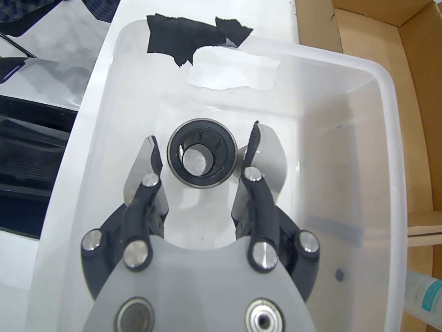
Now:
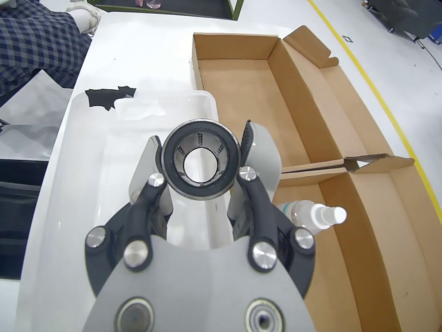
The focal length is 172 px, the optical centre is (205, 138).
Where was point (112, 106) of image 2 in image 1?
[189, 60]
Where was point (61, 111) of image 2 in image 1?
[94, 49]
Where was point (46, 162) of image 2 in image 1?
[74, 111]
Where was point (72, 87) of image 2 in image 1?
[108, 20]
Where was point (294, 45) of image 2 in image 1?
out of view
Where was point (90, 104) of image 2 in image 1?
[150, 48]
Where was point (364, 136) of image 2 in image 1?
out of view
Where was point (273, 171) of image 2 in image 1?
moved
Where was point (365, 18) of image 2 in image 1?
out of view
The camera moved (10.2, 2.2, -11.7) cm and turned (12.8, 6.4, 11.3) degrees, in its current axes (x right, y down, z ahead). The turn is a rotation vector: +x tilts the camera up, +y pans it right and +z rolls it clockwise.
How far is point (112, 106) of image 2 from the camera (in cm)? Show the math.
In image 1: (189, 60)
Lens distortion: small
Without the rotation = (189, 60) rotated by (-12.8, -6.4, -11.3) degrees = (160, 108)
Parallax in x = 160 − 112 = 48 px
Pixels from centre = 160 − 205 = -45 px
Depth = (focal length × move right − pixels from centre × move ahead) ÷ parallax = (172 × 10.2 − (-45) × (-11.7)) ÷ 48 = (1754.4 − 526.5) ÷ 48 = 1227.9 ÷ 48 = 25.6 cm
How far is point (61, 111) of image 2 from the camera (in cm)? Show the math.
In image 1: (94, 49)
Lens distortion: small
Without the rotation = (94, 49) rotated by (-12.8, -6.4, -11.3) degrees = (62, 113)
Parallax in y = 113 − 111 = 2 px, too small to triangulate
Depth ≈ 94.2 cm
